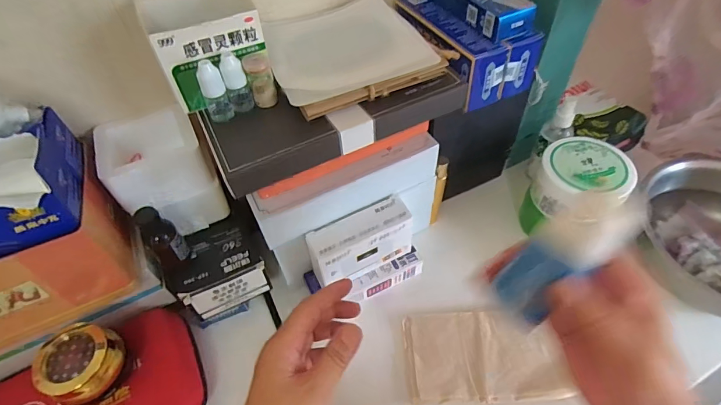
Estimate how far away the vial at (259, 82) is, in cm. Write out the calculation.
Edges: (253, 53), (268, 108)
Real size ≈ 4.9 cm
Size in the image = √((268 - 253)² + (108 - 53)²) = 57 px
Focal length ≈ 390 px
Distance from the camera = focal length × real size / size in the image = 390 × 4.9 / 57 = 33.5 cm
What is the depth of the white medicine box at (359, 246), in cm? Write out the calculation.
Edges: (312, 264), (412, 219)
Real size ≈ 12.1 cm
Size in the image = √((412 - 312)² + (264 - 219)²) = 110 px
Distance from the camera = focal length × real size / size in the image = 390 × 12.1 / 110 = 42.9 cm
